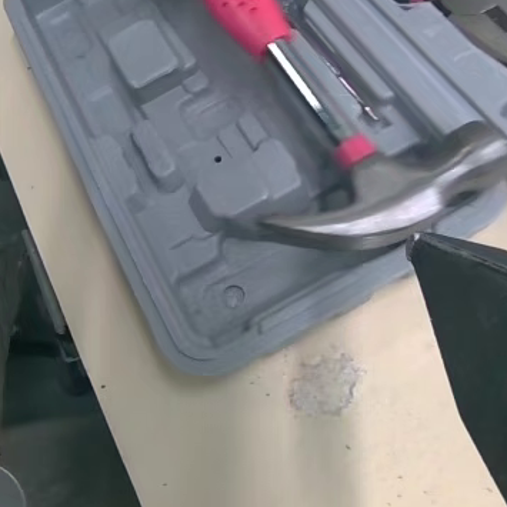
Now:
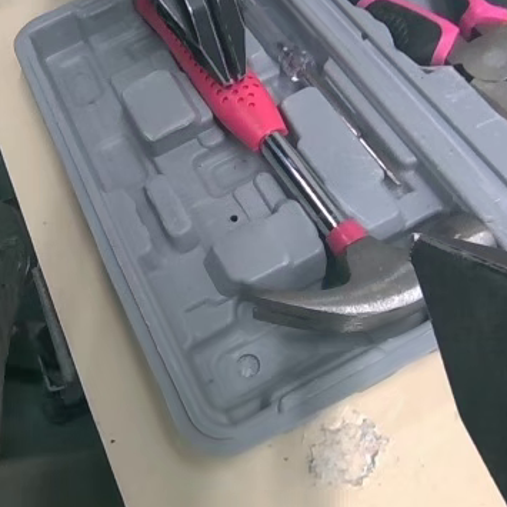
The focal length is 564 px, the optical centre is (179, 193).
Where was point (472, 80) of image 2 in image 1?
[449, 15]
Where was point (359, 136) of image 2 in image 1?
[338, 74]
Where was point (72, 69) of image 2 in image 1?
[61, 25]
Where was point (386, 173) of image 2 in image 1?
[364, 109]
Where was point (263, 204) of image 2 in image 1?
[245, 144]
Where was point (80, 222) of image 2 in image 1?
[71, 170]
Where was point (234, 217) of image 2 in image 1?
[218, 158]
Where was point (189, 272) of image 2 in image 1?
[174, 210]
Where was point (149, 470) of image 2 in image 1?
[141, 397]
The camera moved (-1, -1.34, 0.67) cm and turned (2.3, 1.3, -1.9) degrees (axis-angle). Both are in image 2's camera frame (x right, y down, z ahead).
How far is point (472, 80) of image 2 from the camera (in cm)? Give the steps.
In image 1: (449, 15)
Lens distortion: small
Without the rotation = (449, 15) rotated by (-2.3, -1.3, 1.9) degrees = (436, 50)
Parallax in x = 436 - 472 = -36 px
Pixels from centre = 436 - 179 = 257 px
Depth = (focal length * move right - pixels from centre * move ahead) / parallax = (564 * (-1) - 257 * 0.67) / (-36) = (-564 - 172.19) / (-36) = -736.19 / (-36) = 20.4 cm
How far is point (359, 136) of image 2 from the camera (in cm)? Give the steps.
In image 1: (338, 74)
Lens distortion: small
Without the rotation = (338, 74) rotated by (-2.3, -1.3, 1.9) degrees = (327, 103)
Parallax in y = 103 - 136 = -33 px
Pixels from centre = 103 - 193 = -90 px
Depth = (focal length * move down - pixels from centre * move ahead) / parallax = (564 * (-1.34) - (-90) * 0.67) / (-33) = (-755.76 - (-60.3)) / (-33) = -695.46 / (-33) = 21.1 cm
